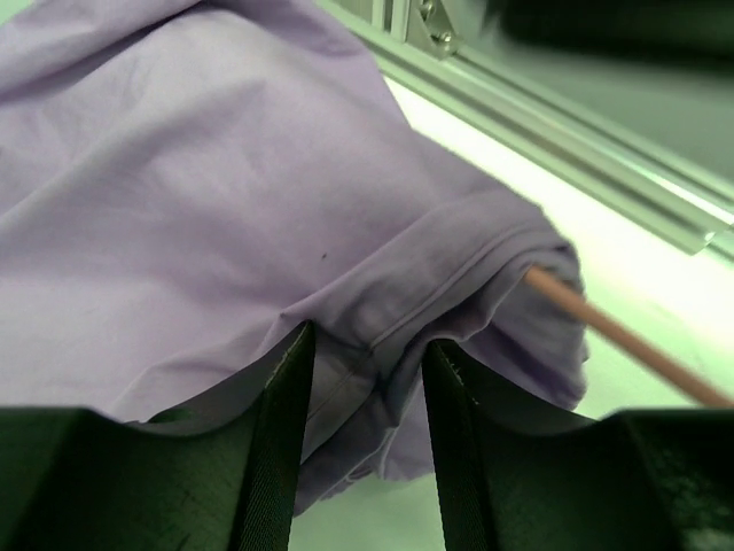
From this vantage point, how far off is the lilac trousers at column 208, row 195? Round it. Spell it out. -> sixteen centimetres
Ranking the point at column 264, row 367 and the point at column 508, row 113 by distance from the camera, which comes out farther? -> the point at column 508, row 113
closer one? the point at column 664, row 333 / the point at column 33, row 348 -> the point at column 33, row 348
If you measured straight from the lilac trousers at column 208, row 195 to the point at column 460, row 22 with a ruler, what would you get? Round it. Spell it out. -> thirty-two centimetres
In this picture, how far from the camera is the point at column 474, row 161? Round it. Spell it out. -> thirty-seven centimetres
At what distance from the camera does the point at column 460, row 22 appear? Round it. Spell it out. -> thirty-eight centimetres
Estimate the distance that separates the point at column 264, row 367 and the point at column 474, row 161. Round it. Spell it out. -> thirty-one centimetres
